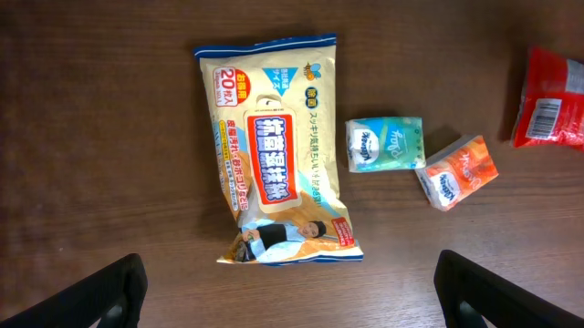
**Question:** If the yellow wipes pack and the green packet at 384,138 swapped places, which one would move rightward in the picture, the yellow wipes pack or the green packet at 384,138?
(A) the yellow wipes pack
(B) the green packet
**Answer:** (A)

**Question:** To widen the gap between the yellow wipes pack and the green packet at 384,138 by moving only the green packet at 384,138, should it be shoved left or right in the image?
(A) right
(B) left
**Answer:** (A)

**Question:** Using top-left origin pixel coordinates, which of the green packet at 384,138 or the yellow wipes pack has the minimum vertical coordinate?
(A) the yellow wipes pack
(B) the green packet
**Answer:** (A)

